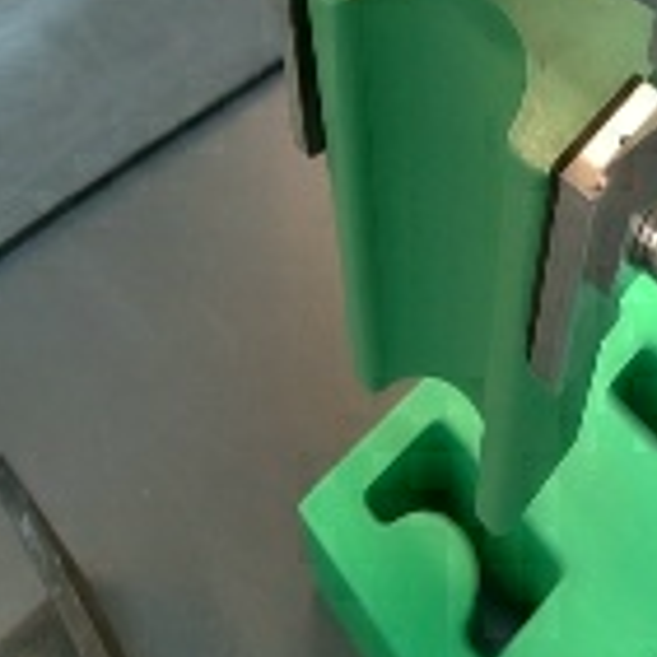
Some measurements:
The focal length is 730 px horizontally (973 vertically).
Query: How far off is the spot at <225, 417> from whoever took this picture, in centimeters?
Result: approx. 32.7 cm
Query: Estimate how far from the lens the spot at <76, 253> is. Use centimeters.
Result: approx. 38.3 cm
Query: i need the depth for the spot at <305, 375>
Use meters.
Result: approx. 0.333 m
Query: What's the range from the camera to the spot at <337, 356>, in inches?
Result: approx. 13.3 in
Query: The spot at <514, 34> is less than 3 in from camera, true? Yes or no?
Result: no
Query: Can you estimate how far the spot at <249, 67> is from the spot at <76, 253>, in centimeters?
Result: approx. 12.7 cm
